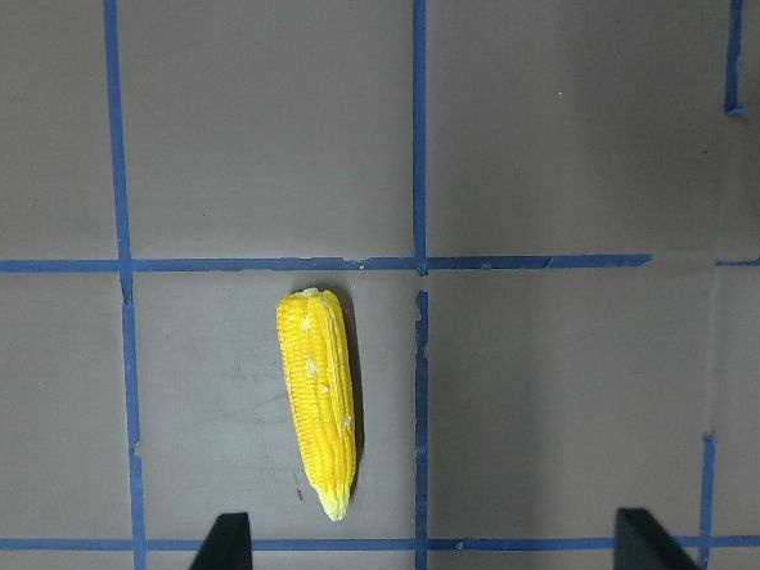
**Question:** How far sideways must you move the gripper to be aligned with the corn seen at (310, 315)?
**Answer:** 6.7 centimetres to the left.

**Question:** How far in front of the end effector tip, along its axis, is the corn?
**Answer:** 28.7 centimetres.

